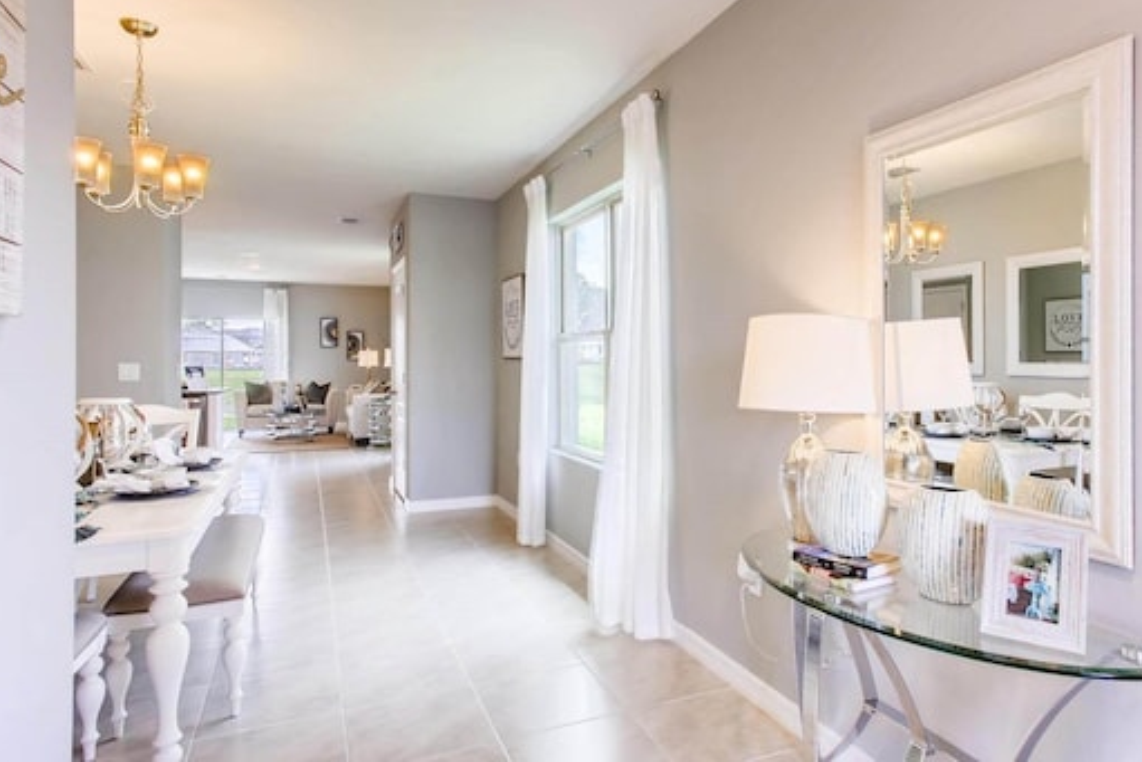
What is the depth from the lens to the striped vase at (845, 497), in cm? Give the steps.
Edge pixels: (845, 451), (845, 557)
True size across the line of sight ≈ 25.2 cm
Apparent size = 557 − 451 = 106 px
Focal length ≈ 730 px
Distance from the camera = focal length × true size / apparent size = 730 × 25.2 / 106 = 173.5 cm
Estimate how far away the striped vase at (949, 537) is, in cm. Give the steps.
Edge pixels: (943, 485), (944, 604)
True size across the line of sight ≈ 24.7 cm
Apparent size = √((944 − 943)² + (604 − 485)²) = 119 px
Distance from the camera = focal length × true size / apparent size = 730 × 24.7 / 119 = 151.5 cm
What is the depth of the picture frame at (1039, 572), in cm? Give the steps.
Edge pixels: (1033, 517), (1033, 645)
True size across the line of sight ≈ 23.4 cm
Apparent size = 645 − 517 = 128 px
Distance from the camera = focal length × true size / apparent size = 730 × 23.4 / 128 = 133.5 cm
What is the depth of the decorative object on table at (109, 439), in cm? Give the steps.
Edge pixels: (104, 398), (128, 465)
True size across the line of sight ≈ 28.7 cm
Apparent size = √((128 − 104)² + (465 − 398)²) = 71 px
Distance from the camera = focal length × true size / apparent size = 730 × 28.7 / 71 = 295.1 cm
